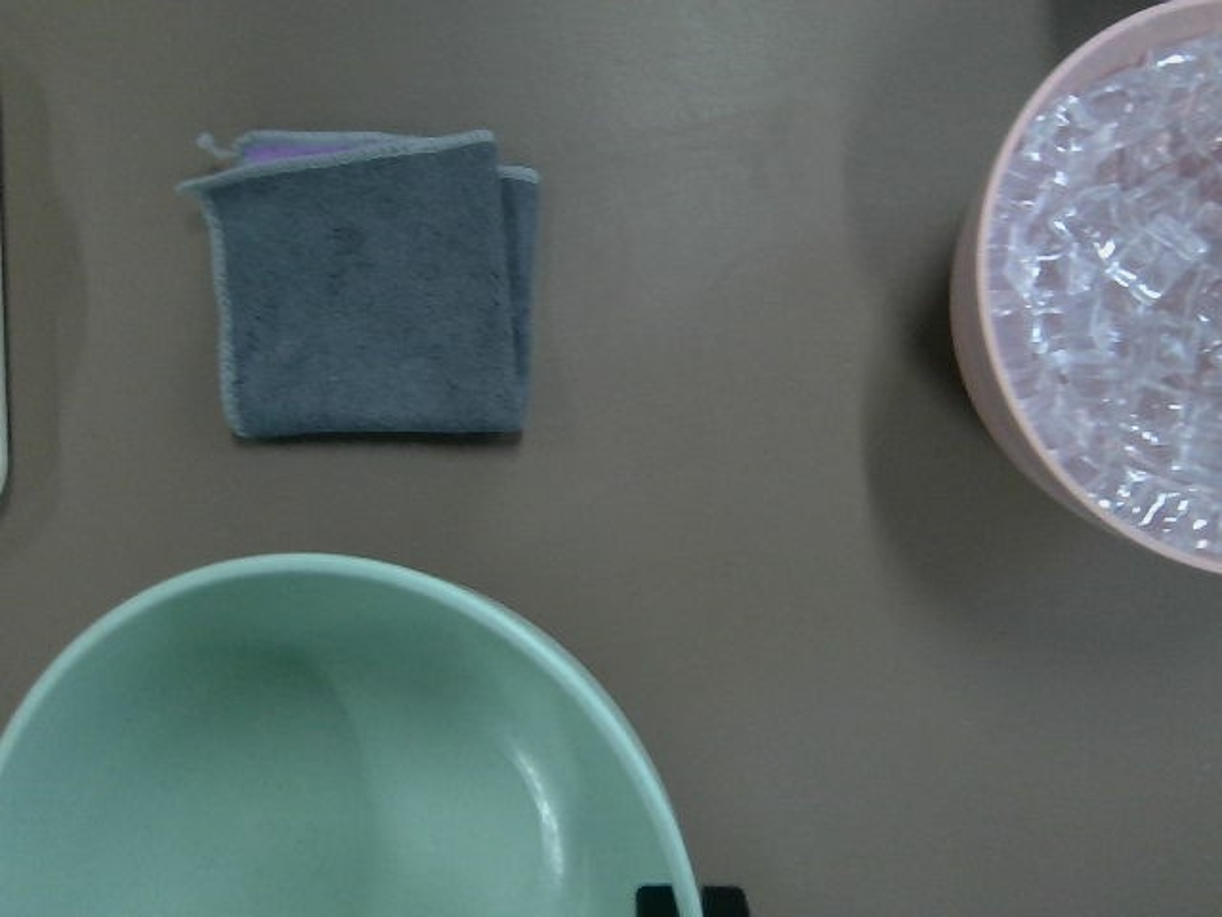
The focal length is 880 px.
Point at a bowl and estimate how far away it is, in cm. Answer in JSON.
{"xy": [1110, 430], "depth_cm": 33.3}
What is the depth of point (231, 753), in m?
0.188
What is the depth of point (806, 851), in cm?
37.7
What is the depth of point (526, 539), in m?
0.379
